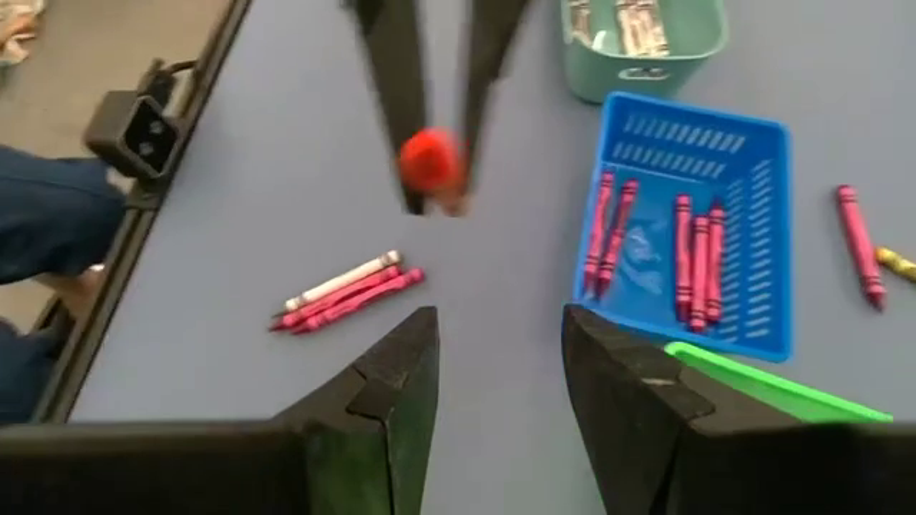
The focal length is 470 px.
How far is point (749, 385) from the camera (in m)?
0.234
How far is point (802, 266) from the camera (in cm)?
30.9
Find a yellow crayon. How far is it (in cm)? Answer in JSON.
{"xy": [889, 258], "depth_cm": 30.3}
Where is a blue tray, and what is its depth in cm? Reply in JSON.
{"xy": [707, 155], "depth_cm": 31.2}
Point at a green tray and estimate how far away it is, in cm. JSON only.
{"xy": [816, 406], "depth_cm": 22.6}
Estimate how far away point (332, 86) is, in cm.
37.5
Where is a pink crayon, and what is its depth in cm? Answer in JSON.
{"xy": [411, 276], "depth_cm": 30.1}
